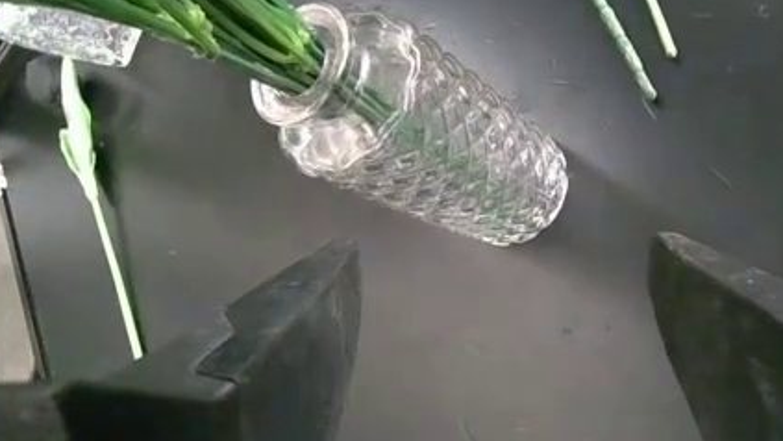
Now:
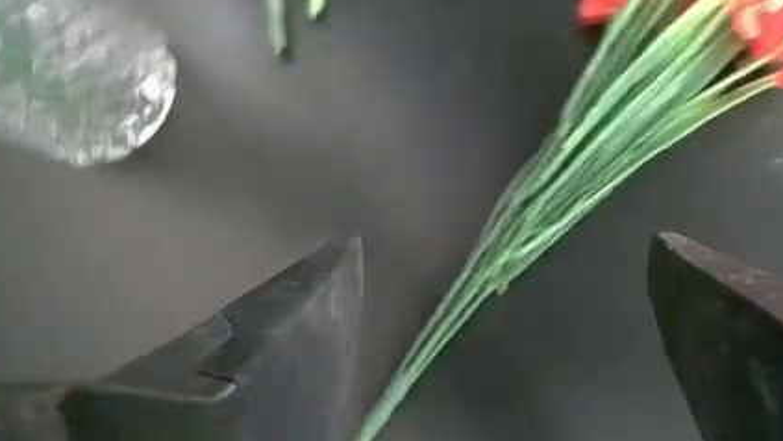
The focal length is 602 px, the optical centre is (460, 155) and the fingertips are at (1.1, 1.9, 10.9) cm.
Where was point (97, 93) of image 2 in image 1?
[523, 188]
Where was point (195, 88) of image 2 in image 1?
[582, 170]
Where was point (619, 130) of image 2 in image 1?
out of view
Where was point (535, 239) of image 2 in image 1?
out of view
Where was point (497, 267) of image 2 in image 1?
out of view
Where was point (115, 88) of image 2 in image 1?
[533, 181]
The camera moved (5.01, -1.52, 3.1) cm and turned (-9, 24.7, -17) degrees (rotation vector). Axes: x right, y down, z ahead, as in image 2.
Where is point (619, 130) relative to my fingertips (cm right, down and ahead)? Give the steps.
In image 1: out of view, so can't triangulate
Estimated depth ≈ 19.0 cm
Right of the camera = (x - centre x) * depth / focal length = (619 - 460) * 19.0 / 602 = 5.0 cm
Down from the camera = (y - centre y) * depth / focal length = (130 - 155) * 19.0 / 602 = -0.8 cm
From the fingertips = (right, down, depth) - fingertips = (5.0, -0.8, 19.0) - (1.1, 1.9, 10.9) = (3.9, -2.7, 8.1) cm
Between the fingers? no
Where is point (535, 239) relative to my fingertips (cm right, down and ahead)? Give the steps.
In image 1: out of view, so can't triangulate
Estimated depth ≈ 19.0 cm
Right of the camera = (x - centre x) * depth / focal length = (535 - 460) * 19.0 / 602 = 2.4 cm
Down from the camera = (y - centre y) * depth / focal length = (239 - 155) * 19.0 / 602 = 2.7 cm
From the fingertips = (right, down, depth) - fingertips = (2.4, 2.7, 19.0) - (1.1, 1.9, 10.9) = (1.3, 0.8, 8.1) cm
Between the fingers? no
